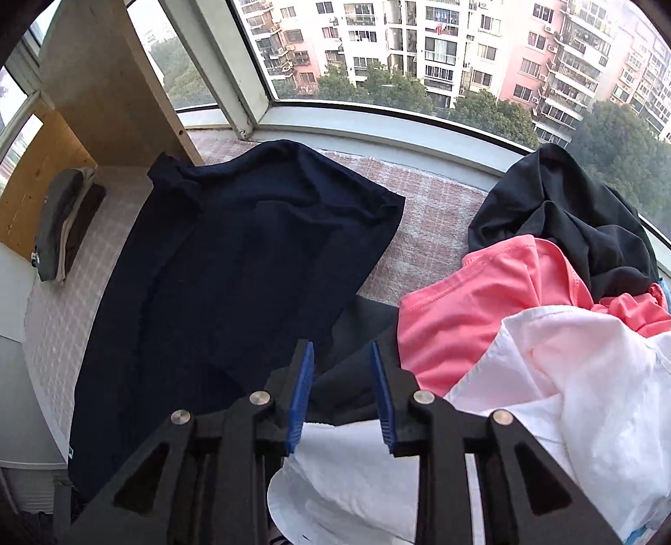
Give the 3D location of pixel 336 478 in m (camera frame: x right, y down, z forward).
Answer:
(0.000, 0.115, 0.116)

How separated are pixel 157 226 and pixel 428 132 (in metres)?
0.360

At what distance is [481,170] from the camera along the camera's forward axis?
0.256m

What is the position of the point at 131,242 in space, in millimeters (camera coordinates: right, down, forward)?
(-289, -42, 293)

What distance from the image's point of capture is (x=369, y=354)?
195 millimetres

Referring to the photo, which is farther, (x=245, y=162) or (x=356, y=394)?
(x=245, y=162)

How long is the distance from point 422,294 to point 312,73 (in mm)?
289

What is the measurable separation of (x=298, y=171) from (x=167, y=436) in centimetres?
28.6

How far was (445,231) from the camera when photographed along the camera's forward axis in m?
0.248

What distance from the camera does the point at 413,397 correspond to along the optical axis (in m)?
0.073

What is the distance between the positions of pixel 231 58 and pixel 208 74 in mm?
33

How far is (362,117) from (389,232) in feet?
0.529

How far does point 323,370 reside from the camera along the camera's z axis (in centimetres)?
20.7

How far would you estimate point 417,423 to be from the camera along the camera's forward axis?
0.067m

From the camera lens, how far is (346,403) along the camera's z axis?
0.600 feet

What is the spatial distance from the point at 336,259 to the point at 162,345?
0.696 ft

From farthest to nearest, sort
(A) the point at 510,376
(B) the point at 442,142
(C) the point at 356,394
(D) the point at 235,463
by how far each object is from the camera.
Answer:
(B) the point at 442,142, (C) the point at 356,394, (A) the point at 510,376, (D) the point at 235,463

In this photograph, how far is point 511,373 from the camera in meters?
0.118

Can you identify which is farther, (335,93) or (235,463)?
(335,93)

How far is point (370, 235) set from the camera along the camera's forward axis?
247 mm

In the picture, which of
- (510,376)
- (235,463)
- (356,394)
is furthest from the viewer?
(356,394)

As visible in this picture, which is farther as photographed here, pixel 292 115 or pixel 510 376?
pixel 292 115

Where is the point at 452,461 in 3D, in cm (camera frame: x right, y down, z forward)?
(2.7, 4.5, 4.7)
